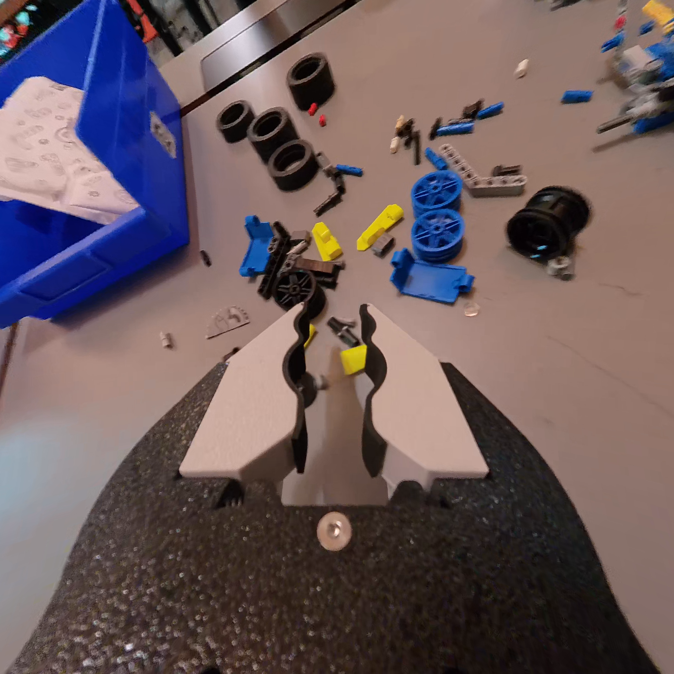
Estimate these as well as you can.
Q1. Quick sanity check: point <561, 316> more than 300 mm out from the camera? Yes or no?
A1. No.

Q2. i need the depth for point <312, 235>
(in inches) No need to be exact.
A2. 9

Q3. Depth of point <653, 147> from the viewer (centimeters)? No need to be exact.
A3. 16

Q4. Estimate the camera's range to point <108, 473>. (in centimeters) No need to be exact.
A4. 20

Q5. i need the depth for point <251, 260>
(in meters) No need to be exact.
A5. 0.23

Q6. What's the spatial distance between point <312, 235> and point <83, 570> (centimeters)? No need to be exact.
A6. 21

